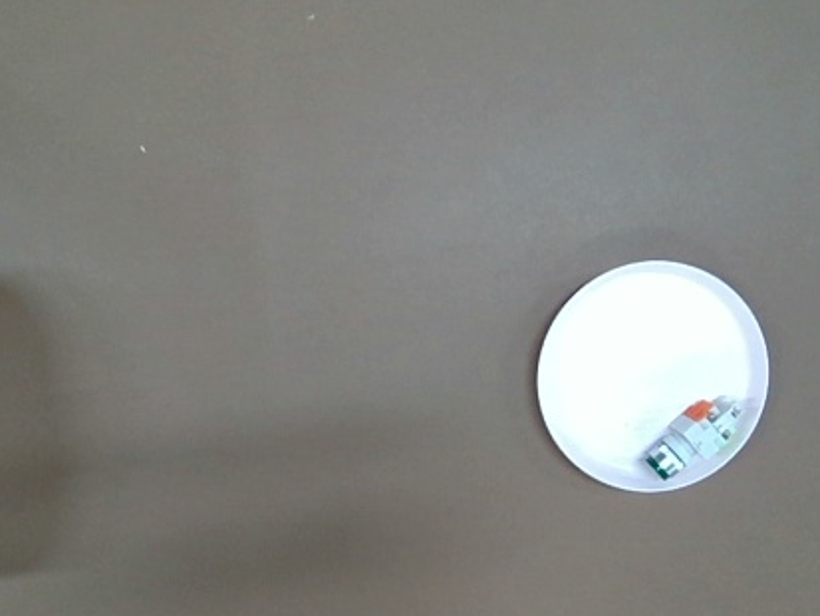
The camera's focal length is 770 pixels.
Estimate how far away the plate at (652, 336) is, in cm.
61.6
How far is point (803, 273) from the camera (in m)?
0.613
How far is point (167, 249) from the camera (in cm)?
61.4
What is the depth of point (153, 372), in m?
0.627
